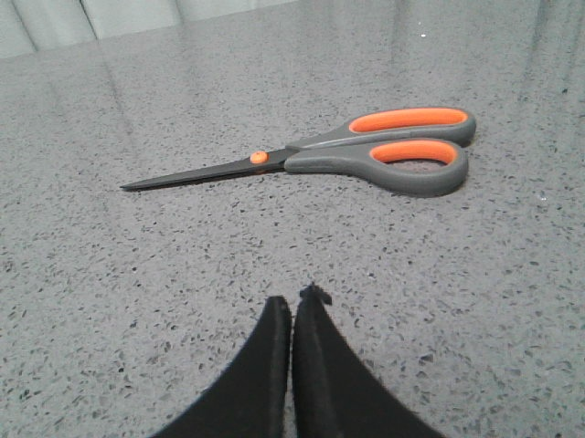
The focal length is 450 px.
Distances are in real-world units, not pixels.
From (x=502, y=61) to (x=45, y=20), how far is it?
51.3 cm

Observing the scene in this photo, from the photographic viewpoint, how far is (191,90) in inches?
14.93

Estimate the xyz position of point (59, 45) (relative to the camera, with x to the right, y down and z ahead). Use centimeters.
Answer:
(-29.0, -19.4, 56.5)

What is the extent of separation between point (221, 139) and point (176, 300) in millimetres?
140

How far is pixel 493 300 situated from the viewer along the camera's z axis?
0.16 m

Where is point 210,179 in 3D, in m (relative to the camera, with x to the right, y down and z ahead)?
(-0.047, -0.013, 0.259)

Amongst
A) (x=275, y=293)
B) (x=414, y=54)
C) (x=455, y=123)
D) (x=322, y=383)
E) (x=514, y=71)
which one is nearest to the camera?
(x=322, y=383)

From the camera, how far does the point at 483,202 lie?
8.21 inches

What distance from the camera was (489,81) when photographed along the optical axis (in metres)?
0.31

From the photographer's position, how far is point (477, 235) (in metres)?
0.19

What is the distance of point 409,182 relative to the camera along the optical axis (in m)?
0.21

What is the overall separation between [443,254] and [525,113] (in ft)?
0.44

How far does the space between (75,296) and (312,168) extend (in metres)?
0.13

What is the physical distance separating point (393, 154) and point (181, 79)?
0.24 meters

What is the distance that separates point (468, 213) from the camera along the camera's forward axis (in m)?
0.20

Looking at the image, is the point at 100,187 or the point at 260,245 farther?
the point at 100,187

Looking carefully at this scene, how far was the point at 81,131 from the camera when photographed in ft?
1.11

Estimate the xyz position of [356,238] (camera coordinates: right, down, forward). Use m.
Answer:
(0.028, 0.017, 0.200)

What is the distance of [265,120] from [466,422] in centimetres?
22.7

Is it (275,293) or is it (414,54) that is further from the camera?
(414,54)

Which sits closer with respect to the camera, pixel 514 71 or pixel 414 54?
pixel 514 71

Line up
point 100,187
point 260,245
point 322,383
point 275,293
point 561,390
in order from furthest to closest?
point 100,187 > point 260,245 > point 275,293 > point 561,390 > point 322,383

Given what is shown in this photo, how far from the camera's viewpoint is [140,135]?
1.052ft
